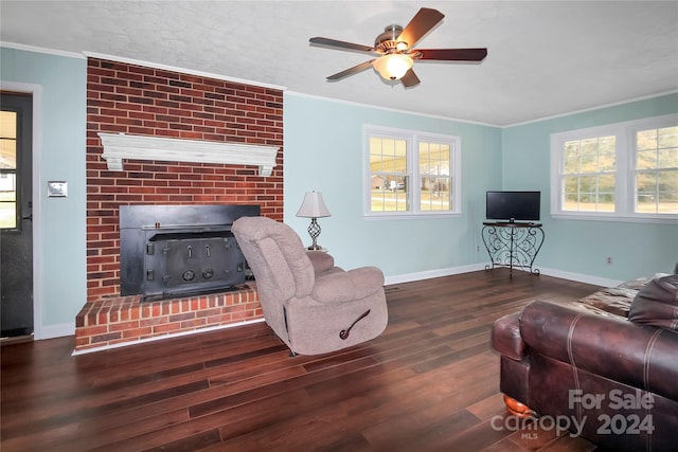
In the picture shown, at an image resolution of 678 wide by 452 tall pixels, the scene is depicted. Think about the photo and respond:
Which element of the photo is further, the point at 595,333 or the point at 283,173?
the point at 283,173

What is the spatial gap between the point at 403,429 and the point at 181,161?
119 inches

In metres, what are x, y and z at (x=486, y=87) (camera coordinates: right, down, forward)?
(1.73, -1.63, 3.91)

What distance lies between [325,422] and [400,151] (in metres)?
4.02

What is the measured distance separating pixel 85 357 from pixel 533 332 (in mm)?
3062

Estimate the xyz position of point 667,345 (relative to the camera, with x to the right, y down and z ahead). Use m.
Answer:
(1.19, 0.43, 1.21)

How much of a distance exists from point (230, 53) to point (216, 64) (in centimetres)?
31

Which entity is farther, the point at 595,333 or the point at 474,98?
the point at 474,98

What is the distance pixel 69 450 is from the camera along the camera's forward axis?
1.59 meters

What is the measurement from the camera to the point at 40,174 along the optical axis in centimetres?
288

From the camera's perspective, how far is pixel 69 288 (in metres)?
3.02

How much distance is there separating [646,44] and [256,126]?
3.71m

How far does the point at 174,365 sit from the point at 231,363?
41cm

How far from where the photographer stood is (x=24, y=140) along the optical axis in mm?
2898

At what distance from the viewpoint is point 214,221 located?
3.54 metres

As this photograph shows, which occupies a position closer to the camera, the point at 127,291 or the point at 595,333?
the point at 595,333

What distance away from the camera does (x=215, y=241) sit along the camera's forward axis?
3328 millimetres

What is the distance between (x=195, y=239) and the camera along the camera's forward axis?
3.23 m

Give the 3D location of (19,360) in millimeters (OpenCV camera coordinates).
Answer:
(-2383, 1004, 2490)

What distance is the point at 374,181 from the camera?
4770 mm

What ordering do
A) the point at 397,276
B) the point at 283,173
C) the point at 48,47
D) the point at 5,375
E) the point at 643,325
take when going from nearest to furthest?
the point at 643,325 → the point at 5,375 → the point at 48,47 → the point at 283,173 → the point at 397,276

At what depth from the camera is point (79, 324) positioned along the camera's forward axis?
261 cm

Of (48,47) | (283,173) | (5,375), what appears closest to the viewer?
(5,375)
